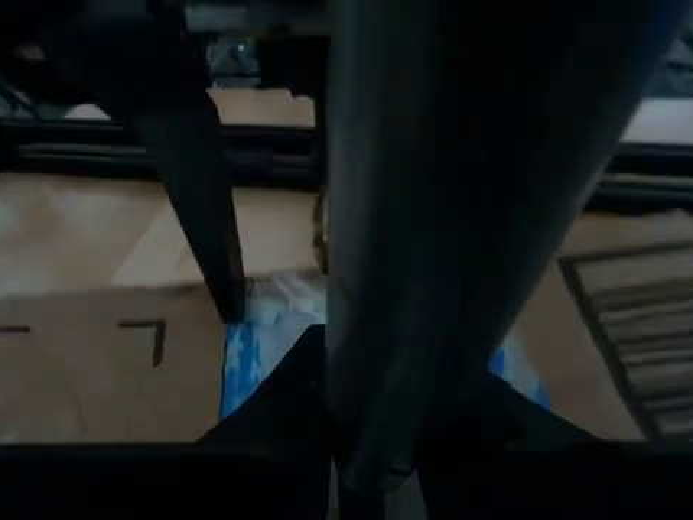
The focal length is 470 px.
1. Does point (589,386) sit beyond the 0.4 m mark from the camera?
No
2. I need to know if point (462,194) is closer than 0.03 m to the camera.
No
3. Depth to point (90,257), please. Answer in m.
0.349
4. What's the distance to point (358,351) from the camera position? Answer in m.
0.061
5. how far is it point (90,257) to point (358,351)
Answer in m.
0.349
